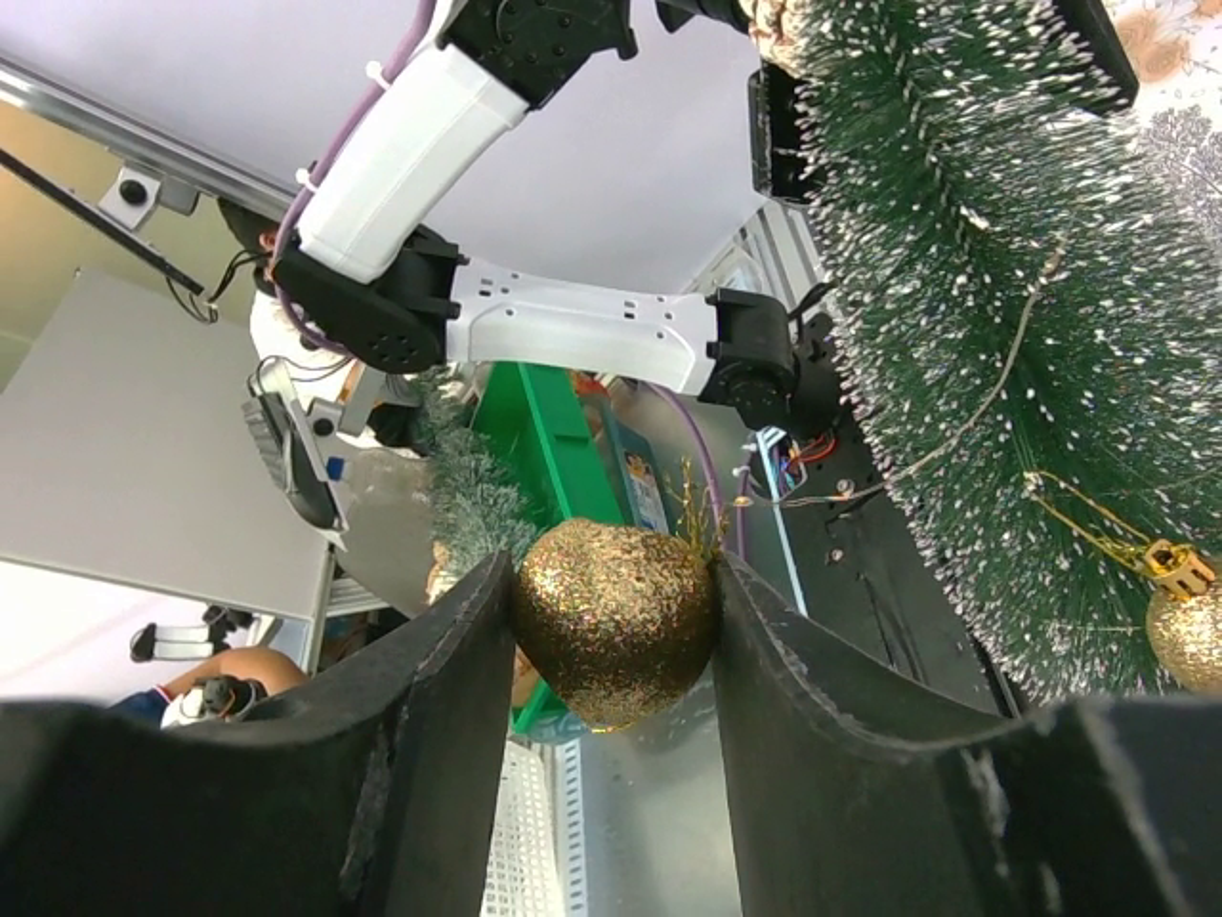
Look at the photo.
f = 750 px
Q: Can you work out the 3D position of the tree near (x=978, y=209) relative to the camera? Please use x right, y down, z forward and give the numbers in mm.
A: (81, -58, 166)
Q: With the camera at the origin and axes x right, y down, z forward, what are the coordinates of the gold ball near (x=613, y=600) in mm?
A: (-1, 22, 126)
